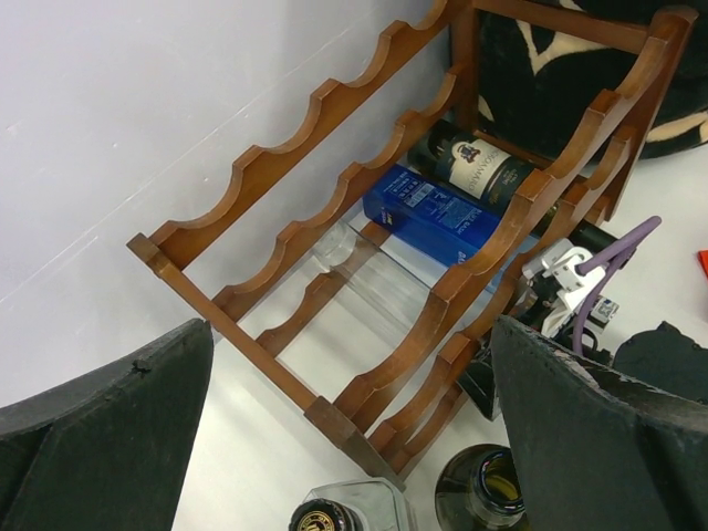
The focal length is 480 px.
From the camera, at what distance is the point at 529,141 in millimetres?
608

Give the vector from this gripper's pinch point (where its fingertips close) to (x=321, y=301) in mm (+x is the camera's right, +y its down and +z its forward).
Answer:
(-40, 26, 453)

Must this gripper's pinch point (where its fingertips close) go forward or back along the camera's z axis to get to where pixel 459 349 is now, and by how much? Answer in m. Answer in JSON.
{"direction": "forward", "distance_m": 0.244}

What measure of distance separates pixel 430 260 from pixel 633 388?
524mm

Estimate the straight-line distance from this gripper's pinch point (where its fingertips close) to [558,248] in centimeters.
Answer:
26.5

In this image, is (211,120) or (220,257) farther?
(220,257)

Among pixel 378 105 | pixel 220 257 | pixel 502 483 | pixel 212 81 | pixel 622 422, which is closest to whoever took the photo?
pixel 622 422

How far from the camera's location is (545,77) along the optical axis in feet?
1.695

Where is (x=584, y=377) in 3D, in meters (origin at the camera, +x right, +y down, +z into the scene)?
(0.045, 0.022, 0.093)

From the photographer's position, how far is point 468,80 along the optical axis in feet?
1.900

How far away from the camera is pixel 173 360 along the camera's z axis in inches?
4.54

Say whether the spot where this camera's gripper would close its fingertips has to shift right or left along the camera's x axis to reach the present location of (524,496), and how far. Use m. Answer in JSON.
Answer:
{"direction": "right", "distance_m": 0.044}

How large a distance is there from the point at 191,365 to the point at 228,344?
1.633 feet

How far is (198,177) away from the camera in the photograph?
1.575 ft

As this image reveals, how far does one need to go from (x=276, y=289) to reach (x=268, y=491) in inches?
9.72

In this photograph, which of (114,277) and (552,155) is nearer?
(114,277)

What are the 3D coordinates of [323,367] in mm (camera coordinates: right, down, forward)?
(-36, 122, 570)

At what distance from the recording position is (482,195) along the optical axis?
1.883 feet

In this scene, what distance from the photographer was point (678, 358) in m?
0.289

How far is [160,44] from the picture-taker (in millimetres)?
388

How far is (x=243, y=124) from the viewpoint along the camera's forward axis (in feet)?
1.595

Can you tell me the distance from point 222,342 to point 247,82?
1.046 ft

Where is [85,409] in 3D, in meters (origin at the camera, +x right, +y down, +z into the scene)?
(-0.045, 0.024, 0.080)

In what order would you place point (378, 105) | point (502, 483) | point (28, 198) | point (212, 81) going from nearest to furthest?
1. point (502, 483)
2. point (28, 198)
3. point (212, 81)
4. point (378, 105)

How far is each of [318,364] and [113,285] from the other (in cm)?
24.1

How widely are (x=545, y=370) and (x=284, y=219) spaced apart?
0.505 metres
